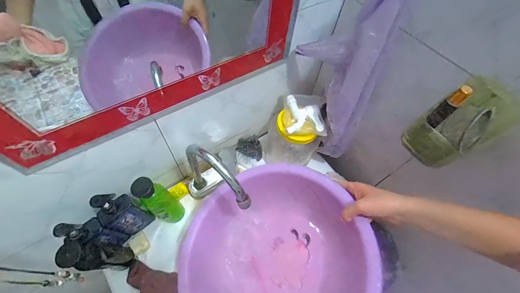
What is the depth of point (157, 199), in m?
0.49
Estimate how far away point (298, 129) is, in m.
0.55
